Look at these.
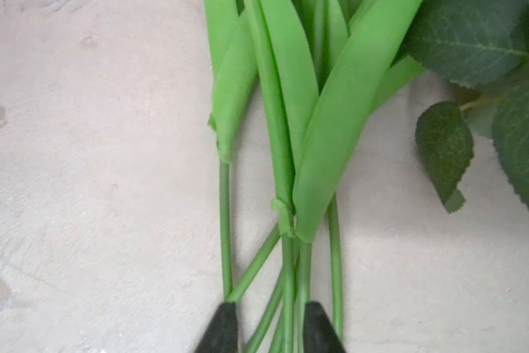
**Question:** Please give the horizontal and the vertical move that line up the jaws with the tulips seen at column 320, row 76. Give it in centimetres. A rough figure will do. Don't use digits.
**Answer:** two centimetres right / five centimetres up

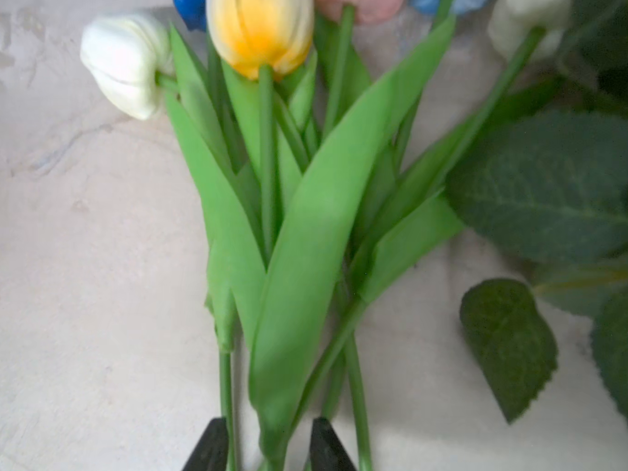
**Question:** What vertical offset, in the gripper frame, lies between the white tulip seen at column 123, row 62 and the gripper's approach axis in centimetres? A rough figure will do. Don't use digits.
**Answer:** ten centimetres up

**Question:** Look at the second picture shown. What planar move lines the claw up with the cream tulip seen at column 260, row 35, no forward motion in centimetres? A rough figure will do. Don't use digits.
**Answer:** zero centimetres left / ten centimetres up

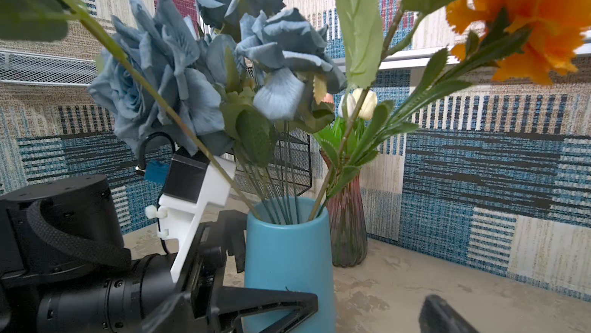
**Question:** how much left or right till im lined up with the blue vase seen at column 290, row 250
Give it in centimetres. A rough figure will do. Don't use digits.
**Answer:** one centimetre left

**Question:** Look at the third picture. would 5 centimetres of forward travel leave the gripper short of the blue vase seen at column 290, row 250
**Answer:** yes

